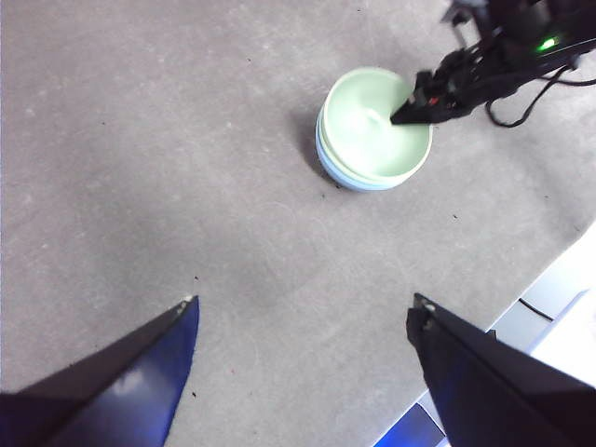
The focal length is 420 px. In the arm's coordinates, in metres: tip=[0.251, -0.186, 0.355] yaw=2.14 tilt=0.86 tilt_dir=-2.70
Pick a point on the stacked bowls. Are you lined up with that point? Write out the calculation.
Stacked bowls: at (376, 130)
Going straight down, the gripper lands at: (257, 410)
Offset right in the picture ≈ 0.134 m
Offset up in the picture ≈ 0.326 m
Picture right, in the arm's axes = (cos(yaw), sin(yaw)) = (cos(2.14), sin(2.14)) = (-0.539, 0.842)
Picture up, in the arm's axes = (-sin(yaw), cos(yaw)) = (-0.842, -0.539)
Move = offset right * picture right + offset up * picture up = 0.134 * (-0.539, 0.842) + 0.326 * (-0.842, -0.539) = (-0.347, -0.063) m
New position = tip + move = (0.251, -0.186) + (-0.347, -0.063) = (-0.096, -0.249) m
Distance to move = sqrt((-0.347)^2 + (-0.063)^2) = 0.353 m
Lined up (within 0.02 m)? 0.353 >= 0.02, so no
